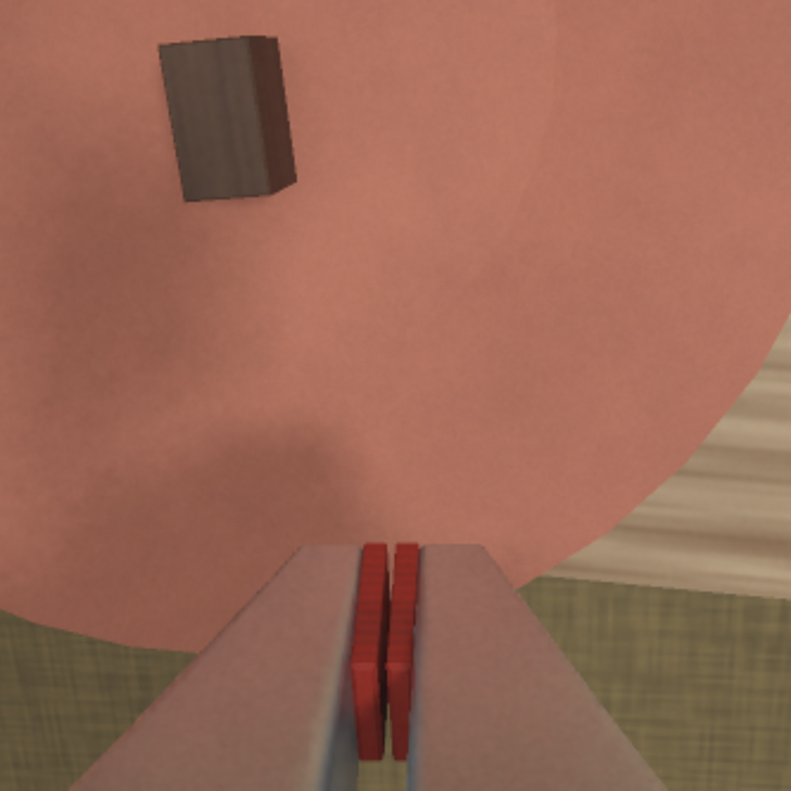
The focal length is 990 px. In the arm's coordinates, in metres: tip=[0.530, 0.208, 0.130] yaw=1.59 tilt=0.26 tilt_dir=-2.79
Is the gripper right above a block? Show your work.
Block: pixel (229, 117)
Spot straight below the gripper: (471, 317)
Gap right in the image ≈ -0.044 m
Gap up in the image ≈ 0.043 m
Image right, in the arm's axes = (cos(yaw), sin(yaw)) = (cos(1.59), sin(1.59)) = (-0.019, 1.000)
Image up, in the arm's axes = (-sin(yaw), cos(yaw)) = (-1.000, -0.019)
Move = gap right · image right + gap up · image up = -0.044 · (-0.019, 1.000) + 0.043 · (-1.000, -0.019) = (-0.042, -0.045) m
Goal = tip + move = (0.530, 0.208) + (-0.042, -0.045) = (0.488, 0.163) m
Distance to move = √((-0.042)² + (-0.045)²) = 0.062 m
Lined up (within 0.02 m)? 0.062 ≥ 0.02, so no
